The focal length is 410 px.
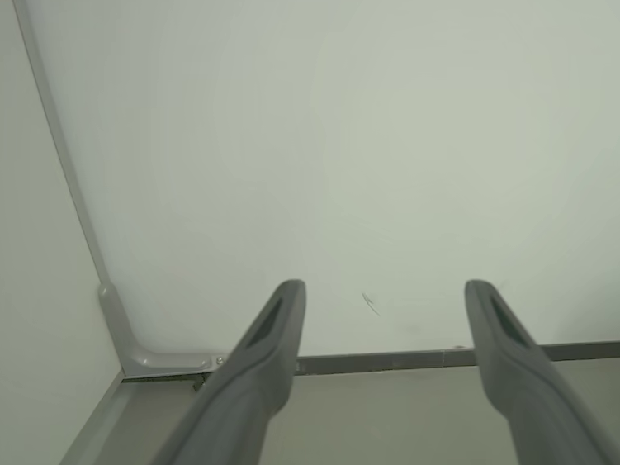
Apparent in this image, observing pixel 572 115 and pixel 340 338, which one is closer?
pixel 572 115

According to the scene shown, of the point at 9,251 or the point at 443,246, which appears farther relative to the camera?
the point at 443,246

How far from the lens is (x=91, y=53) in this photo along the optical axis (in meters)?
0.70

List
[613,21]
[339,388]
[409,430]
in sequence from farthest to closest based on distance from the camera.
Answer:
[339,388] > [409,430] > [613,21]

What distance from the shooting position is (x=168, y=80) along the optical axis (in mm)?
704

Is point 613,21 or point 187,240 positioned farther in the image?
point 187,240

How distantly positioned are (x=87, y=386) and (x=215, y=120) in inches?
20.18

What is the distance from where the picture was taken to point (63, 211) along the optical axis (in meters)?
0.75

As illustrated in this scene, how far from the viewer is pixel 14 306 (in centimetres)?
63.9

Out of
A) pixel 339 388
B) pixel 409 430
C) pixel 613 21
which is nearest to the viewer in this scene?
pixel 613 21

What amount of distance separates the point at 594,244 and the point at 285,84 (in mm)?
666

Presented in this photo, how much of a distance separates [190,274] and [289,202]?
249 mm

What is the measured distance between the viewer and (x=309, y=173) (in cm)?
73.6

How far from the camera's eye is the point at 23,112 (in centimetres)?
67.7

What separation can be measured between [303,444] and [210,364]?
0.26 metres

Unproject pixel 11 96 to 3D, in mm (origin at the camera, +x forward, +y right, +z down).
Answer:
(655, -424, -196)

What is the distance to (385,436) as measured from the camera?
73.2 centimetres

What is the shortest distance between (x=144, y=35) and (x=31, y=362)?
1.700ft

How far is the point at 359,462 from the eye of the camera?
2.271 feet

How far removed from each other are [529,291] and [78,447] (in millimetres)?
882

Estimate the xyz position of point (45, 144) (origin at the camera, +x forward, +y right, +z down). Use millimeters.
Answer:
(718, -412, -138)

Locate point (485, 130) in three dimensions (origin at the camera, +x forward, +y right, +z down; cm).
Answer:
(66.3, 30.5, -17.8)

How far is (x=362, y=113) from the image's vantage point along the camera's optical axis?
26.81 inches
